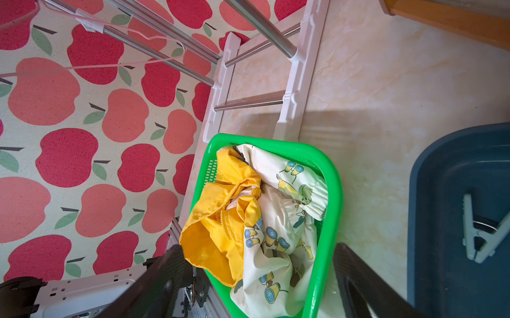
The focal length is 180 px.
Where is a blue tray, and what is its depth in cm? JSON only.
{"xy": [455, 287], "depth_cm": 18.2}
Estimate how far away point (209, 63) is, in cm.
82.8
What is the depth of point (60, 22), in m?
0.54
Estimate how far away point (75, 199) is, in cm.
61.4
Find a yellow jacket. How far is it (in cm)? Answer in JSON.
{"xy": [211, 241], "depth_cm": 40.4}
